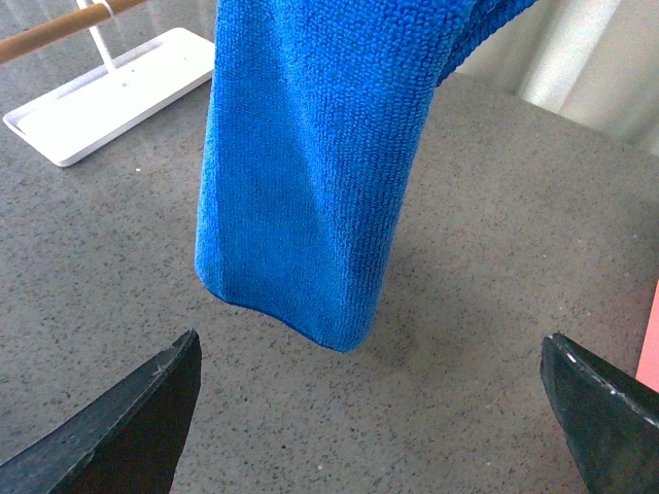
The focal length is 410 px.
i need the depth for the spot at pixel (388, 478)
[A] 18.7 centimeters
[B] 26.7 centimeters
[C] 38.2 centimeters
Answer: B
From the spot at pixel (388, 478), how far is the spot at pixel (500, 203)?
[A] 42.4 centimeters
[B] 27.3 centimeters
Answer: B
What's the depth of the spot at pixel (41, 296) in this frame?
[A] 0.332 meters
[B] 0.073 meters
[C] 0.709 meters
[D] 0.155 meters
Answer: A
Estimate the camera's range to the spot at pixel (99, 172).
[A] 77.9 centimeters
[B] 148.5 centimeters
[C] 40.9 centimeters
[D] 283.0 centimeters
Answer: C
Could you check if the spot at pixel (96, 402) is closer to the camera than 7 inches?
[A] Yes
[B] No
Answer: A
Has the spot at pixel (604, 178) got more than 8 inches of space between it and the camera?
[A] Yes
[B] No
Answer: A
